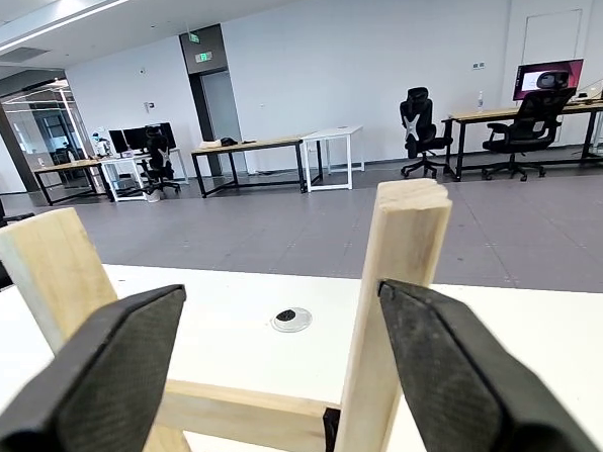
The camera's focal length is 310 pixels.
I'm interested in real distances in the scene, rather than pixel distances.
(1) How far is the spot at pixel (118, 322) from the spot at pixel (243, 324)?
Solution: 0.362 m
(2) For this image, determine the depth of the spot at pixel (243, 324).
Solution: 0.405 m
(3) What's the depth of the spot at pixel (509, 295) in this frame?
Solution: 0.387 m
